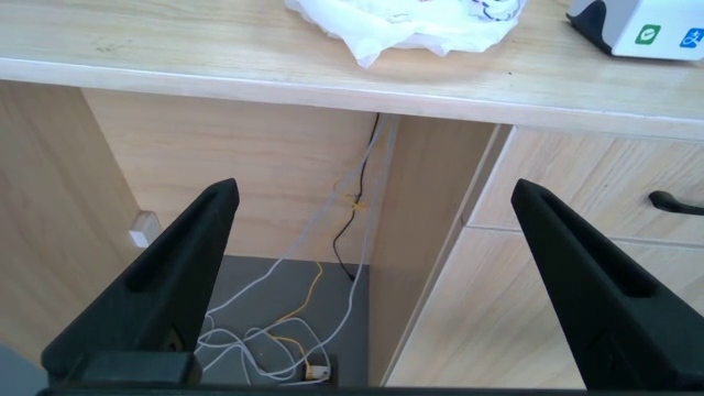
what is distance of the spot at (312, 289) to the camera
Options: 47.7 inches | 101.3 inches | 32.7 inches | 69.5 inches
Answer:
47.7 inches
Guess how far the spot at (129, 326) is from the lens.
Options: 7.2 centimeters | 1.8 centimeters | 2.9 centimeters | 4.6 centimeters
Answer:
7.2 centimeters
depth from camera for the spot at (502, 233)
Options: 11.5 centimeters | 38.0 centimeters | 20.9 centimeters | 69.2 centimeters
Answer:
38.0 centimeters
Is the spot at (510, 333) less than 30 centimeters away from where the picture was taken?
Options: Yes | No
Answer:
No
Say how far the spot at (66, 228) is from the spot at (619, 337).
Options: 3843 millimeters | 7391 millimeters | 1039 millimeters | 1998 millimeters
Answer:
1039 millimeters
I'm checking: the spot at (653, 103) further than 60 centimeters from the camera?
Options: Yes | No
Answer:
No
